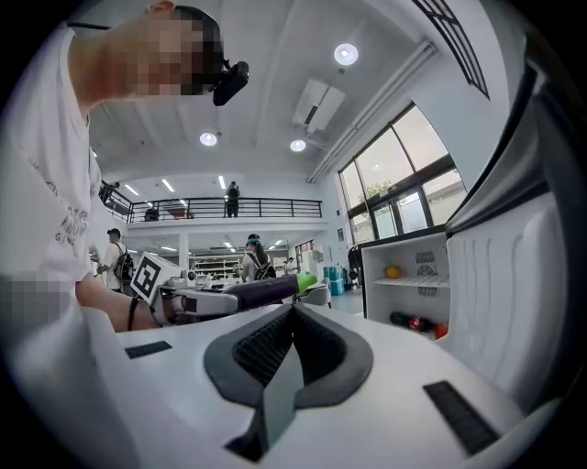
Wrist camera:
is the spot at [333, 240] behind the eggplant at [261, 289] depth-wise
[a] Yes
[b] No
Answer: a
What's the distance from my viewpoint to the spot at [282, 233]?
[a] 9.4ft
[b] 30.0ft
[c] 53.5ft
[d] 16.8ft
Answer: d
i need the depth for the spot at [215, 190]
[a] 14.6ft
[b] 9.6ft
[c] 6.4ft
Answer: a
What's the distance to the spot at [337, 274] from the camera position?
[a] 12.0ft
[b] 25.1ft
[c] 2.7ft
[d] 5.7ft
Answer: a
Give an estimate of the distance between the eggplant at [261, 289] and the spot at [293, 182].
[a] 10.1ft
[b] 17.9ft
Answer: b
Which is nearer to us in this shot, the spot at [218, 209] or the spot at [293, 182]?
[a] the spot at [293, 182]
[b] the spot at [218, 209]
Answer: b
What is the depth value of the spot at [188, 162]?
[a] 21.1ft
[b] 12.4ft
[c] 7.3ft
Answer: b
